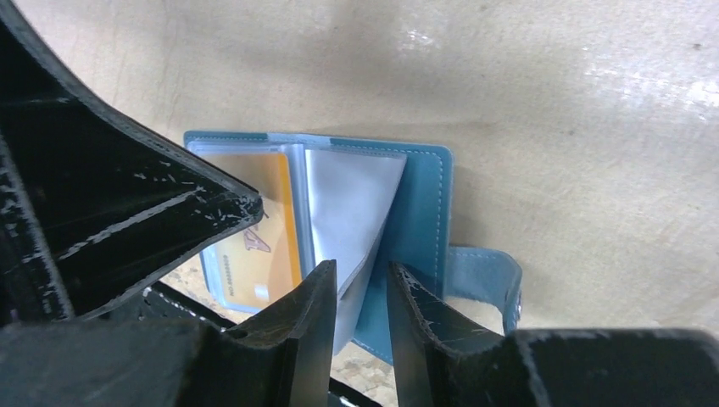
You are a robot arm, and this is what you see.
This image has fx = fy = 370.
Find the left/right offset of the yellow VIP card relative to the tips of the gripper. (in millimeters) Number only. Positive means right. -> -55
